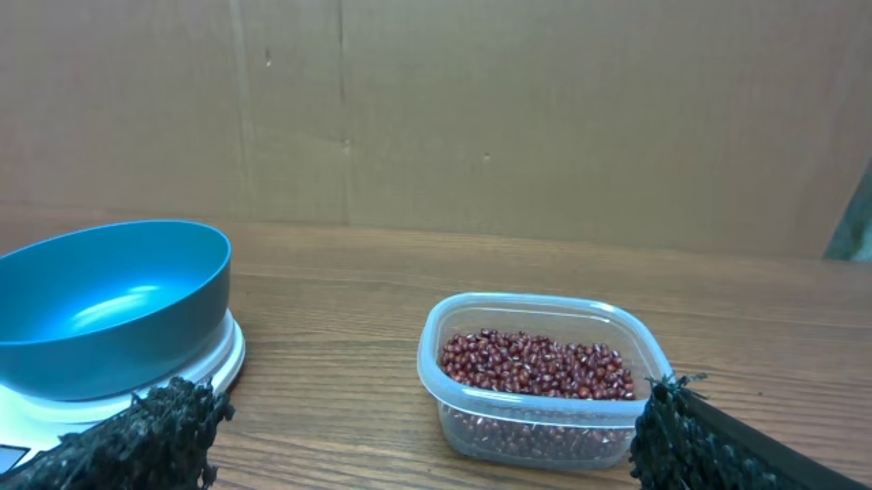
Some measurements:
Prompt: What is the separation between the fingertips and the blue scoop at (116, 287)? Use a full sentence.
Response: The Euclidean distance from the gripper fingertips to the blue scoop at (116, 287) is 39 cm.

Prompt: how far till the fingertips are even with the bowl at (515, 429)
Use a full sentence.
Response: The along-axis distance from the fingertips to the bowl at (515, 429) works out to 12 cm.

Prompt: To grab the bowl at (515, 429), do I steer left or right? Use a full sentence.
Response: Horizontally, the bowl at (515, 429) is offset from the gripper to the right.

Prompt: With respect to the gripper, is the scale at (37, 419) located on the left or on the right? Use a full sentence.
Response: For alignment with the scale at (37, 419), the direction of travel is left.

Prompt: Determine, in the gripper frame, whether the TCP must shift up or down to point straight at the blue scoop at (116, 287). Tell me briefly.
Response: It's down.

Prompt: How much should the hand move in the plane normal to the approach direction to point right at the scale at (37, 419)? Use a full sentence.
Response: The gripper should go 25 cm to the left and 15 cm down.

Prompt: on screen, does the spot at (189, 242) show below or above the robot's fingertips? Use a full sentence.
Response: In the frame, the spot at (189, 242) is above the robot's fingertips.

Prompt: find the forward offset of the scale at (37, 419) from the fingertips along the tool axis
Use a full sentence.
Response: Depth-wise, along the approach, the scale at (37, 419) lies in front of the fingers by 13 cm.

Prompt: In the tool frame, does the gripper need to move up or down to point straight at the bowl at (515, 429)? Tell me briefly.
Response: You'd move down.

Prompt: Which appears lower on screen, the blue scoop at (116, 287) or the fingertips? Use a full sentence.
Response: The fingertips are lower in the camera image.

